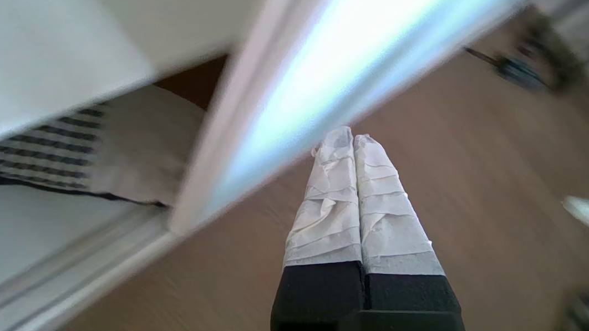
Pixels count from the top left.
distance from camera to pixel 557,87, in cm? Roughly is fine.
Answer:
172 cm
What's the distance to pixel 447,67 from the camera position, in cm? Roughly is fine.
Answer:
150 cm
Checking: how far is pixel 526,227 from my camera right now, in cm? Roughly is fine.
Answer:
131 cm
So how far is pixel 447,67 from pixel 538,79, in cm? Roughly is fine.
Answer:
51 cm
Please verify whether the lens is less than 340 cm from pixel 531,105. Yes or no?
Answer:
Yes
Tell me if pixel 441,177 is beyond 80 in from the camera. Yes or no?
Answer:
No
